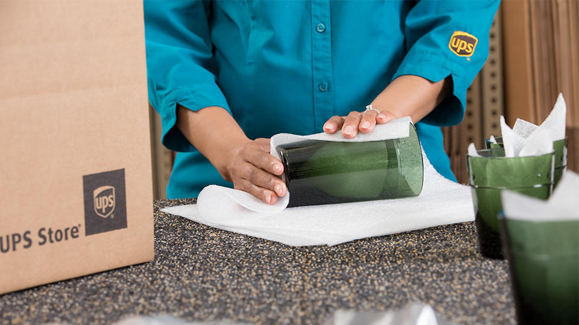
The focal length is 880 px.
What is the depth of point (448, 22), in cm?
125.8
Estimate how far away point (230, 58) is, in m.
1.36
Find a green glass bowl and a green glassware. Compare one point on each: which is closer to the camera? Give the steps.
Green glass bowl: pixel (499, 180), depth ≈ 81.1 cm
Green glassware: pixel (351, 170), depth ≈ 98.2 cm
Compare the depths: 81.1 < 98.2
Closer to the camera: green glass bowl
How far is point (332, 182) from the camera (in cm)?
99.1
